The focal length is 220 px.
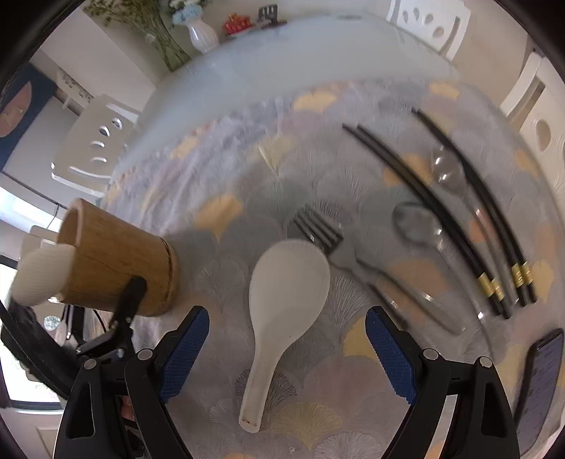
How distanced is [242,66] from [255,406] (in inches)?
22.40

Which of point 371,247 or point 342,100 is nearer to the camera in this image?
point 371,247

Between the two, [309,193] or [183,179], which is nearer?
[309,193]

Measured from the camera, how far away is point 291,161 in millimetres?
207

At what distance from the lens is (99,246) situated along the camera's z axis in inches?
4.80

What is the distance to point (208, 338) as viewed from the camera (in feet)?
0.594

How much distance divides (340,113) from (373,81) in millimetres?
90

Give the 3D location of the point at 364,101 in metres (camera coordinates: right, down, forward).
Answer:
(0.097, -0.180, 0.203)

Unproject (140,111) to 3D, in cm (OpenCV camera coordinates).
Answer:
(-52.1, -50.6, 53.8)

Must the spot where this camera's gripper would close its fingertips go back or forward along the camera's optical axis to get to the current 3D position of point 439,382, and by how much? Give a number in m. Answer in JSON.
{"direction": "back", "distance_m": 0.077}

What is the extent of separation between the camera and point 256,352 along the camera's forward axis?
0.541ft

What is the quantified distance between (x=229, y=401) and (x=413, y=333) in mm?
167

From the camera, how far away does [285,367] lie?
0.509ft

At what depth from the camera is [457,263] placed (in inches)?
5.33

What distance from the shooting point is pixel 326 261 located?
0.167 m

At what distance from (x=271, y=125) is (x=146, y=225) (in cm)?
20.7

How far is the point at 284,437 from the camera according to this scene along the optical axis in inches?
5.31

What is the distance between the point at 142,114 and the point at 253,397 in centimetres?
71.9

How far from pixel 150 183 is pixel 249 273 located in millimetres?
231

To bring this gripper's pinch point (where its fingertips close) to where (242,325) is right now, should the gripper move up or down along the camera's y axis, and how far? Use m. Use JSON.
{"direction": "down", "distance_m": 0.027}

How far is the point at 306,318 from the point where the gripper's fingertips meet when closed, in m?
0.040

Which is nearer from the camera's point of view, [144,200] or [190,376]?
[190,376]

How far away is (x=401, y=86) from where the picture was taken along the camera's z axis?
0.194 meters

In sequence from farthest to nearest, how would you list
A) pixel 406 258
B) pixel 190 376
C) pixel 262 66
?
1. pixel 262 66
2. pixel 190 376
3. pixel 406 258

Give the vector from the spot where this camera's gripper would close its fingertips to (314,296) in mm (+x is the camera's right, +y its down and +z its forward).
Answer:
(22, -1, 36)

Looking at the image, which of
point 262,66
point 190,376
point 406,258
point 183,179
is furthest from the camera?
point 262,66

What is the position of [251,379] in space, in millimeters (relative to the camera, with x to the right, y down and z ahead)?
(-27, 108, 159)
